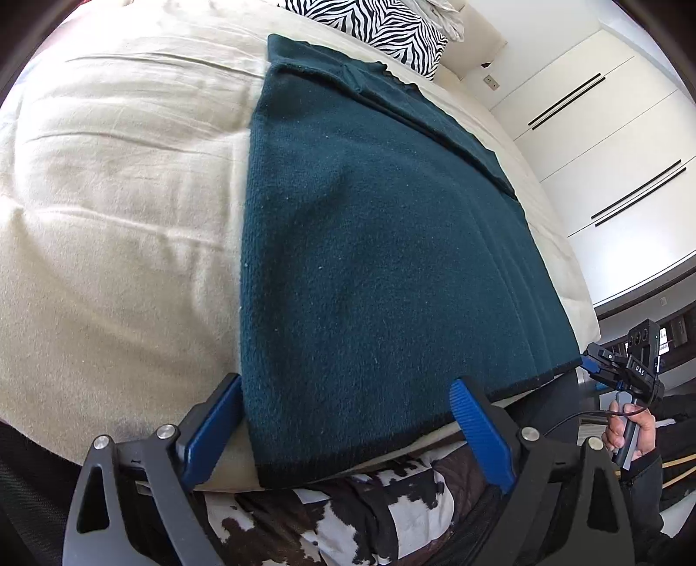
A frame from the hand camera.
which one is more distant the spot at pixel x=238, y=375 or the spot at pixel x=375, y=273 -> The spot at pixel x=375, y=273
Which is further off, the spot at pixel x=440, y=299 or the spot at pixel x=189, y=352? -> The spot at pixel x=440, y=299
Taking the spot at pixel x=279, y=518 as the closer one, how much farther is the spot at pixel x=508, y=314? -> 8.2 cm
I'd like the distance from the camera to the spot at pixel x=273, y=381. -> 10.4 cm
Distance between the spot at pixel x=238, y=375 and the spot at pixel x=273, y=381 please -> 1.5 cm
